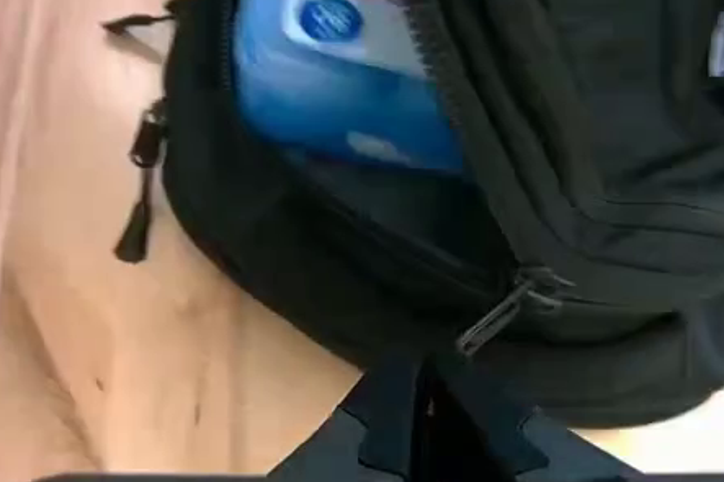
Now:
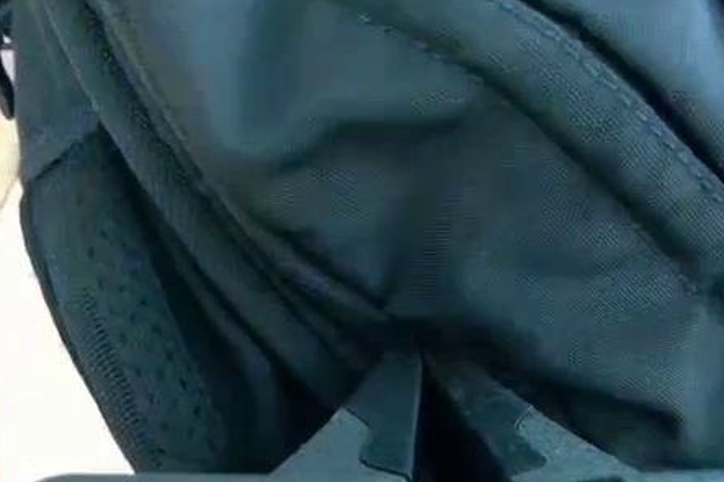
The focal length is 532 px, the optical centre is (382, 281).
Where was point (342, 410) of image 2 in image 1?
on the gripper
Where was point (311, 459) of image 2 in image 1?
on the gripper
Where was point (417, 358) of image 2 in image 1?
on the gripper
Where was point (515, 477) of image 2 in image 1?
on the gripper
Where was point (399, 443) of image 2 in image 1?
on the gripper
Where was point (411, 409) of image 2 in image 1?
on the gripper
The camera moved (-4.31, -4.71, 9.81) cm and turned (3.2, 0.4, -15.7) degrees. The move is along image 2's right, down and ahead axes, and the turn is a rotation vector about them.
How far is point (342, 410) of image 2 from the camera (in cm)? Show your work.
In image 1: it moves with the camera, so can't triangulate
Depth ≈ 7.4 cm
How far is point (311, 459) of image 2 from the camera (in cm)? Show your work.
In image 1: it moves with the camera, so can't triangulate
Depth ≈ 6.1 cm
